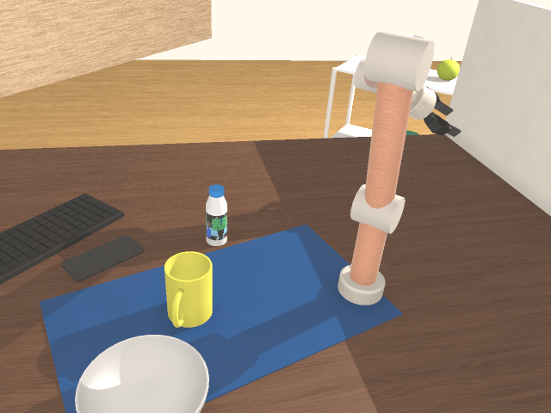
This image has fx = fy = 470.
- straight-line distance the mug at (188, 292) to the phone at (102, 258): 262 mm
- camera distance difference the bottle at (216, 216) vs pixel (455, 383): 212 mm
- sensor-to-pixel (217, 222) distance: 942 mm
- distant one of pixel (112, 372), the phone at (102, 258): the phone at (102, 258)
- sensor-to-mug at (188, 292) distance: 736 mm
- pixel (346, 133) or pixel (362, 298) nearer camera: pixel (362, 298)
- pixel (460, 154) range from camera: 1450 mm
